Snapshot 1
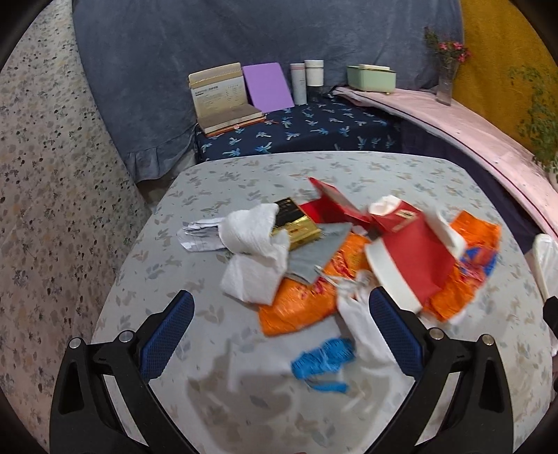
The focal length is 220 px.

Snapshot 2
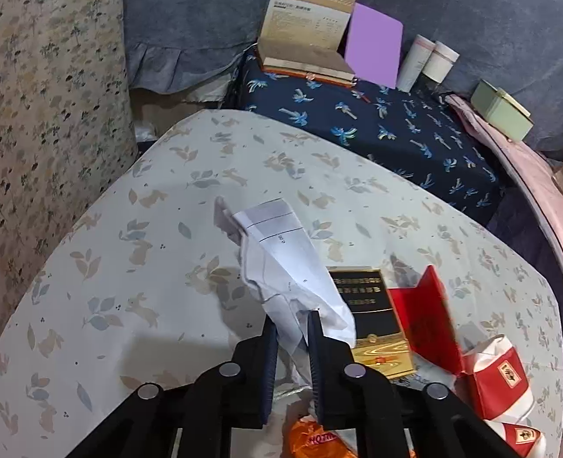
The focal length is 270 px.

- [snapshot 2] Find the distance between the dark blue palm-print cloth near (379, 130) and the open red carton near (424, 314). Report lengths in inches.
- Approximately 14.4 inches.
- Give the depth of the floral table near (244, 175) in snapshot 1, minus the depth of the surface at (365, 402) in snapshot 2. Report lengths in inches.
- 13.2 inches.
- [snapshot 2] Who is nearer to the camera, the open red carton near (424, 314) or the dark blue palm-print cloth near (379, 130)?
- The open red carton.
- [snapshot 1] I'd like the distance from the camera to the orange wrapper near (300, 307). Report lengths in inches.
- Approximately 7.3 inches.
